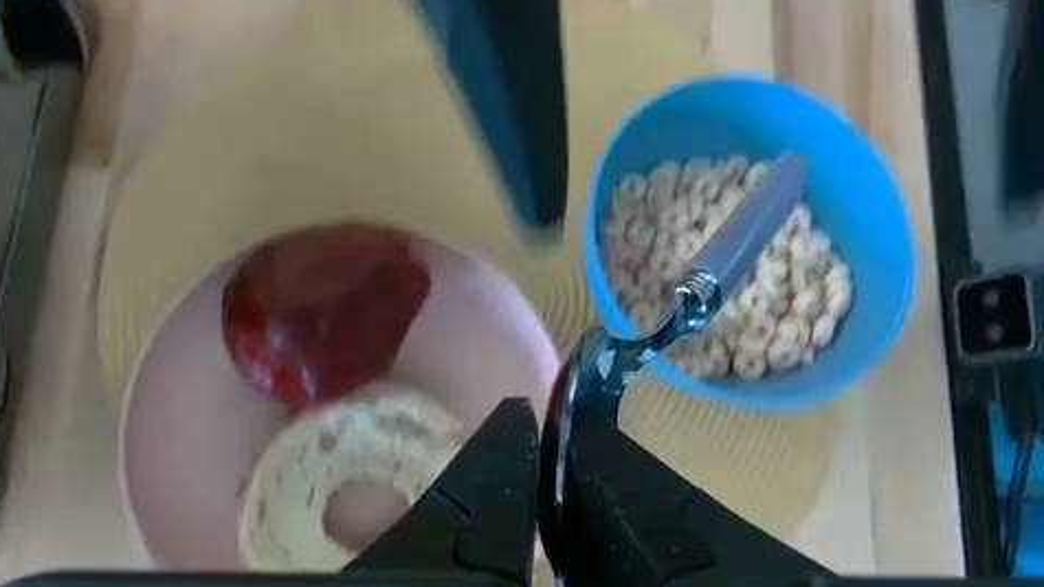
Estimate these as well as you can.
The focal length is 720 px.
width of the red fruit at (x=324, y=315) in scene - 9 cm
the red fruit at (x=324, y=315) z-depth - 27 cm
